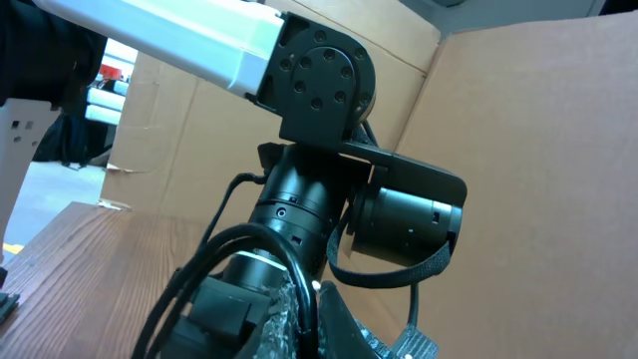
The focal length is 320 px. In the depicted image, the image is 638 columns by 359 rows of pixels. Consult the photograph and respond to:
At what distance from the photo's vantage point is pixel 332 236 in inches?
8.10

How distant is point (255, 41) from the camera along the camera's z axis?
197 millimetres

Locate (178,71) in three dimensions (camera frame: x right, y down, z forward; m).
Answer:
(-0.351, -0.273, 0.821)

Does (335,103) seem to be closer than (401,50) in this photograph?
Yes

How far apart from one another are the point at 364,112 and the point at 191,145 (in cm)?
78.2

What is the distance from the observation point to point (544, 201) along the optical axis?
570 mm

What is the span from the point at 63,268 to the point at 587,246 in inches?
35.05

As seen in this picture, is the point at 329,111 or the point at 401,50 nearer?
the point at 329,111

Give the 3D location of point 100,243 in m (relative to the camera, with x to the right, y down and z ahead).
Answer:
(-0.468, 0.142, 0.694)

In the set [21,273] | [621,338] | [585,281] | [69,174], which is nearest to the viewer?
[621,338]

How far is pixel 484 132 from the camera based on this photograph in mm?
732

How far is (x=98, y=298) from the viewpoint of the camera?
1.797 ft

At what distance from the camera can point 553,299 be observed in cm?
51.5

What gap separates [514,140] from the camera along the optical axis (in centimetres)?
65.9

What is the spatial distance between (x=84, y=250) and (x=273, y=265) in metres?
0.666

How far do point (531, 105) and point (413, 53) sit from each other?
0.446m

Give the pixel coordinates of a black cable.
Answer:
(298,269)

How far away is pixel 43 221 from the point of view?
1.941 m
